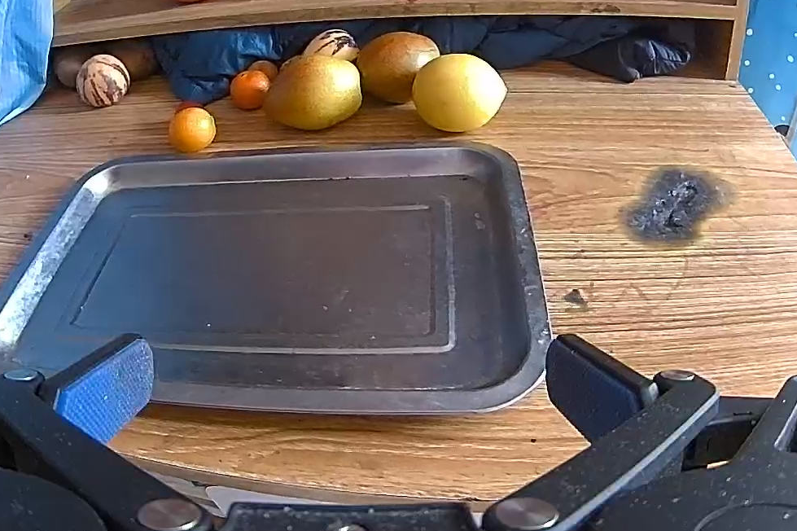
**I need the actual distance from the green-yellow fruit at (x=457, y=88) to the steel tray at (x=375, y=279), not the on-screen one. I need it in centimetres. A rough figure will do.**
About 15 centimetres apart.

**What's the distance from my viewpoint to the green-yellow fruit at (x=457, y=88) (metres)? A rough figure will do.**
The green-yellow fruit at (x=457, y=88) sits about 0.40 metres away.

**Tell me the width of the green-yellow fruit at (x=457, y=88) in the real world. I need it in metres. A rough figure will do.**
I'd estimate 0.06 metres.

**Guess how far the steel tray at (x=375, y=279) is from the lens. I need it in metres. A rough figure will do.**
I'd say 0.32 metres.

